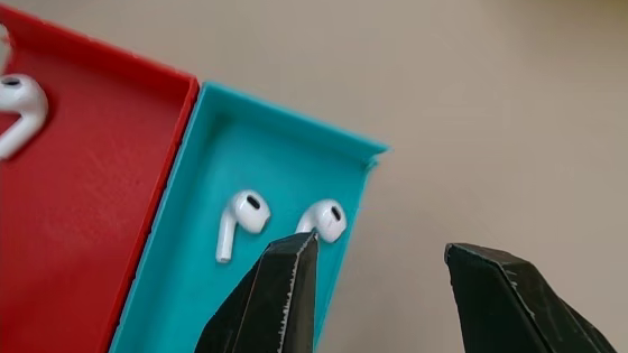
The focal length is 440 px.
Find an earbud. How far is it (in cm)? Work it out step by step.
Location: (248, 211)
Endpoints: (217, 243), (262, 198)
Size in pixels = √((262 - 217)² + (243 - 198)²) = 64 px
True size ≈ 2.6 cm
Distance = focal length × true size / size in pixels = 440 × 2.6 / 64 = 17.9 cm
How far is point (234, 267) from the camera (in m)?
0.18
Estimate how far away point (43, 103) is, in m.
0.17
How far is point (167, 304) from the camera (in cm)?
17.6
